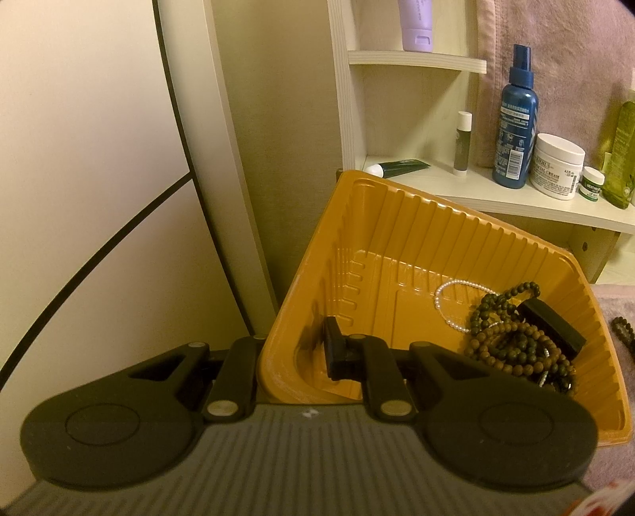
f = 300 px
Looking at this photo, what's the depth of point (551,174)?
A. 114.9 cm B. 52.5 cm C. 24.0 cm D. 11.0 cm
C. 24.0 cm
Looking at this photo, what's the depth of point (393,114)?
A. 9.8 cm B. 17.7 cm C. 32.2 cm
C. 32.2 cm
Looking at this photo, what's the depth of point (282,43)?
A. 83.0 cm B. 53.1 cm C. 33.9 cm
C. 33.9 cm
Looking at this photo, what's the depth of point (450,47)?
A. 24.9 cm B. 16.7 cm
A. 24.9 cm
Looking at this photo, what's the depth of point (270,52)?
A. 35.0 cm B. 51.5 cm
A. 35.0 cm
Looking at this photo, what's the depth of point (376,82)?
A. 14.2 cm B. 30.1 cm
B. 30.1 cm
